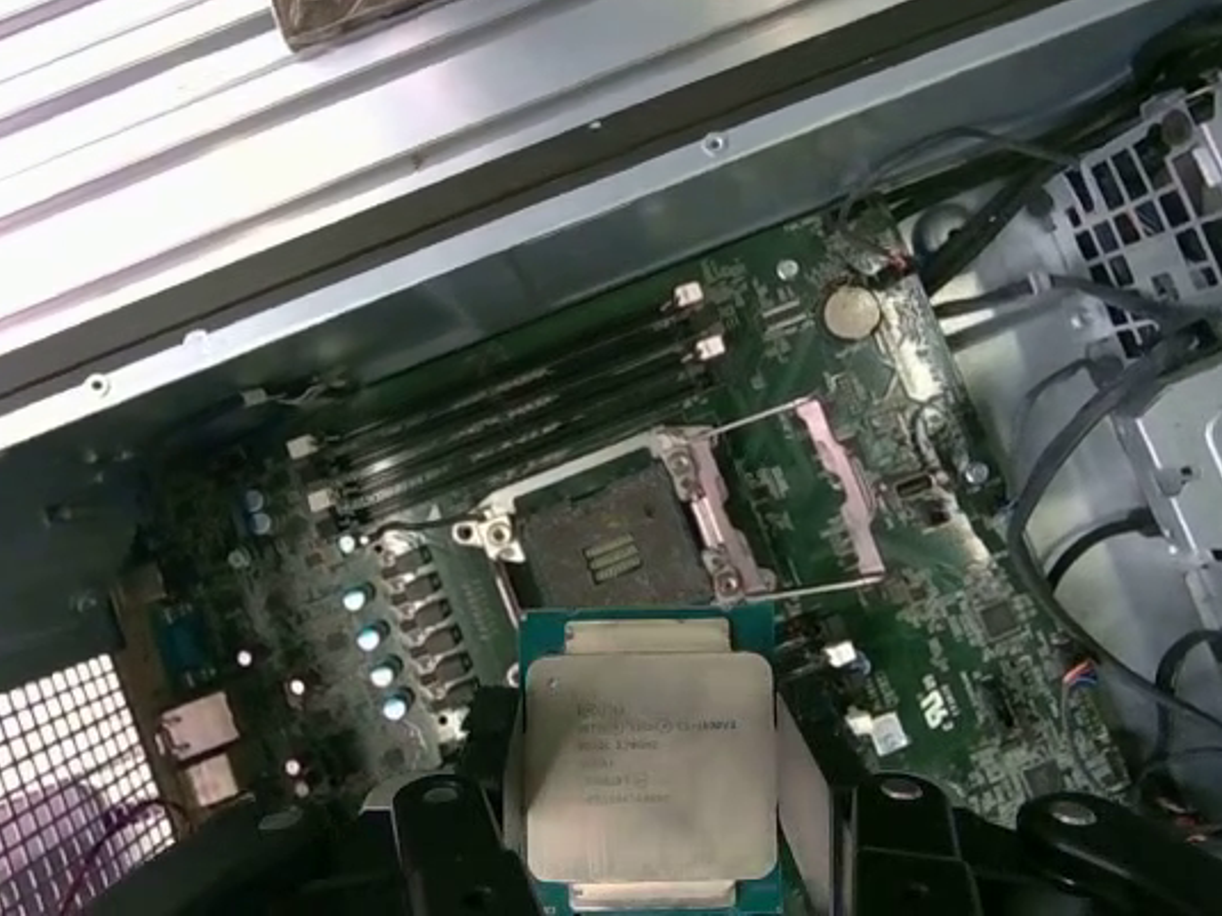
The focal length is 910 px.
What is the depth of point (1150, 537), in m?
0.33
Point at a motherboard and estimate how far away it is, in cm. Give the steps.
Position in the image: (741, 426)
Edges: (165, 768), (1001, 489)
Span in the image = sqrt((1001 - 165)^2 + (768 - 489)^2) = 881 px
Real span ≈ 30.5 cm
Distance from the camera = focal length * real span / span in the image = 910 * 30.5 / 881 = 31.5 cm
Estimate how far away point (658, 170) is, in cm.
18.9
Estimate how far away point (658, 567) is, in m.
0.33
